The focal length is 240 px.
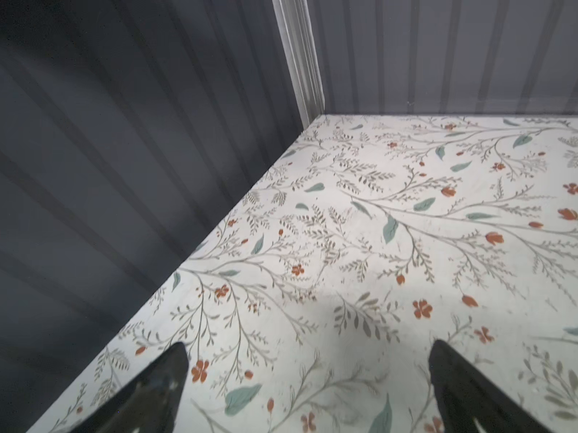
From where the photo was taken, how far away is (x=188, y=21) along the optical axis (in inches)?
12.75

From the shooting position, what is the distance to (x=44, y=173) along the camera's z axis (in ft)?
0.828

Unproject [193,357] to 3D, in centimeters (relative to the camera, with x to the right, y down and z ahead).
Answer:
(-9.1, 12.7, 24.2)

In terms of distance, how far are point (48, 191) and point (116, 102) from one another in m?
0.109

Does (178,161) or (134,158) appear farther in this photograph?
(178,161)

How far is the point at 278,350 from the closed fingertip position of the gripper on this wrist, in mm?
142

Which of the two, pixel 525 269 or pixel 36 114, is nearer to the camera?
pixel 525 269

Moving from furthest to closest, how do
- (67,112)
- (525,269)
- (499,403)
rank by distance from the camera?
(67,112) → (525,269) → (499,403)

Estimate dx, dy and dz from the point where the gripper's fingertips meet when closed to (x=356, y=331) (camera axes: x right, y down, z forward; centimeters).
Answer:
(5.3, 4.3, 11.6)

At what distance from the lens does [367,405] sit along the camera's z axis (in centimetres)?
17.4

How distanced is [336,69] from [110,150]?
41.9cm

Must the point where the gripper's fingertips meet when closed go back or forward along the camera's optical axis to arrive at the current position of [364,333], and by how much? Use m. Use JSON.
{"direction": "forward", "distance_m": 0.114}

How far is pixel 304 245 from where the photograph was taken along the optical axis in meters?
0.294

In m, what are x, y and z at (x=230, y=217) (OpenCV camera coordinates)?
(-0.086, 0.002, 0.374)

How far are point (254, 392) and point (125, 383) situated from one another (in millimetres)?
135

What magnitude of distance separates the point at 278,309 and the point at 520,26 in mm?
471

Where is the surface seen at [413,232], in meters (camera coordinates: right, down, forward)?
(0.139, 0.016, 0.259)

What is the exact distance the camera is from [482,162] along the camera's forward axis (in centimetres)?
29.6

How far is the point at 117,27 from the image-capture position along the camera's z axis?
0.272 meters

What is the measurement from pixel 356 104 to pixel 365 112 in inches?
0.99

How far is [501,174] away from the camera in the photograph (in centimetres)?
27.4

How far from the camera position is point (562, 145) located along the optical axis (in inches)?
10.82

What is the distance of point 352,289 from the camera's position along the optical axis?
0.778ft

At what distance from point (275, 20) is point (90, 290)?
0.477 meters

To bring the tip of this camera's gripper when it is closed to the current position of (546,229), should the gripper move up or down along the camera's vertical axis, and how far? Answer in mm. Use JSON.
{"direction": "up", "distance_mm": 40}

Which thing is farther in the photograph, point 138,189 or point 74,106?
point 138,189

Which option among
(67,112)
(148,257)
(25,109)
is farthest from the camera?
(148,257)
